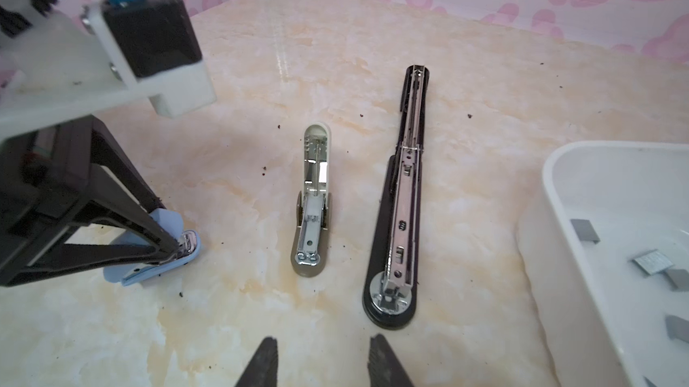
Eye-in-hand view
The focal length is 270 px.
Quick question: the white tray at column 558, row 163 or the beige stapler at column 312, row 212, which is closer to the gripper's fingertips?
the beige stapler

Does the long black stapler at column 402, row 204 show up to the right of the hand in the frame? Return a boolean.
true

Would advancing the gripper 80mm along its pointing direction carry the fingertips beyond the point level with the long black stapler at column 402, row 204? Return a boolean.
false

